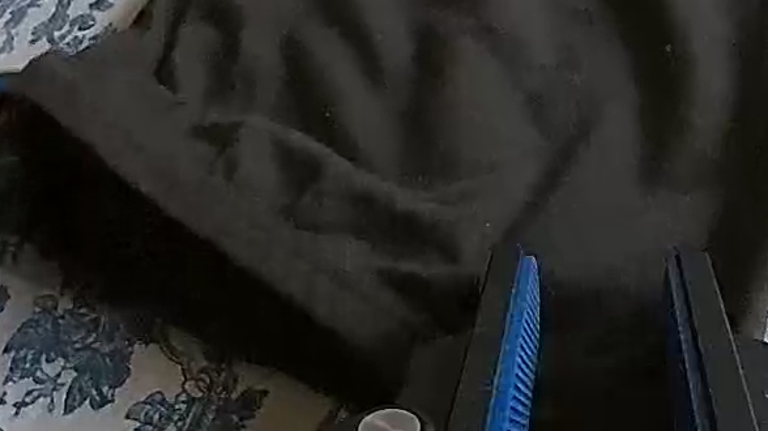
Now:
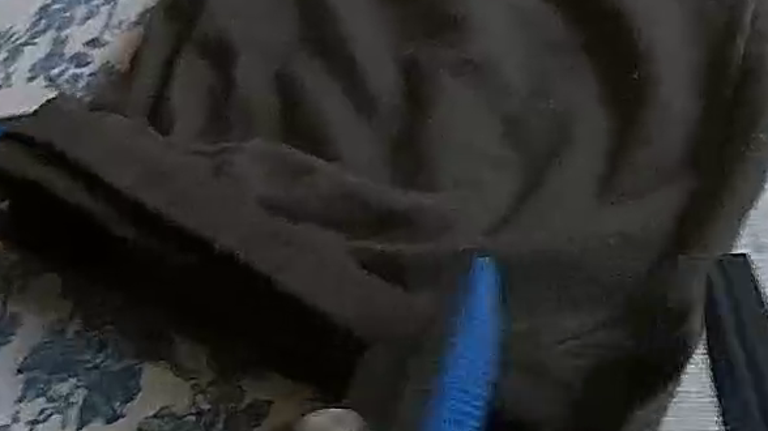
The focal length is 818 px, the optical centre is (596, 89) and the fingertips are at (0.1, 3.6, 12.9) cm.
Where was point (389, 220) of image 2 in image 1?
[402, 198]
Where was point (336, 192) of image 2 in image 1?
[344, 167]
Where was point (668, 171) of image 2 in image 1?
[707, 155]
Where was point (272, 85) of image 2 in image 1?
[278, 51]
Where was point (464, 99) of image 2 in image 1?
[484, 69]
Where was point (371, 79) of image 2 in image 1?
[383, 47]
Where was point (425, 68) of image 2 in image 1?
[442, 36]
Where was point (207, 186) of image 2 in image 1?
[206, 155]
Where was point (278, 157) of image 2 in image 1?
[283, 126]
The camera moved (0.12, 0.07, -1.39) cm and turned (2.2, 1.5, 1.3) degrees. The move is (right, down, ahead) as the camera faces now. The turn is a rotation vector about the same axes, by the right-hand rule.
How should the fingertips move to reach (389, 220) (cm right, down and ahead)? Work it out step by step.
Same point in image 1: (402, 198)
Lens distortion: small
With the camera's turn undone = (402, 198) rotated by (-2.2, -1.5, -1.3) degrees = (381, 236)
Parallax in y = 236 − 220 = 16 px
Pixels from centre = 236 − 89 = 147 px
Depth = (focal length × move down − pixels from centre × move ahead) / parallax = (818 × 0.07 − 147 × (-1.39)) / 16 = (57.26 − (-204.33)) / 16 = 261.59 / 16 = 16.3 cm
Right of the camera = (x − centre x) × depth / focal length = (389 − 596) × 16.3 / 818 = -4.1 cm
Down from the camera = (y − centre y) × depth / focal length = (220 − 89) × 16.3 / 818 = 2.6 cm
Offset = (right, down, depth) − fingertips = (-4.1, 2.6, 16.3) − (0.1, 3.6, 12.9) = (-4.2, -1.0, 3.4) cm
Between the fingers? no
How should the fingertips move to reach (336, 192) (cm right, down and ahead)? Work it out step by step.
Same point in image 1: (344, 167)
Lens distortion: too large to triangulate
Depth by eye ≈ 17.6 cm
Right of the camera ≈ -5.8 cm
Down from the camera ≈ 2.3 cm
Offset = (right, down, depth) − fingertips = (-5.8, 2.3, 17.6) − (0.1, 3.6, 12.9) = (-5.9, -1.3, 4.7) cm
Between the fingers? no
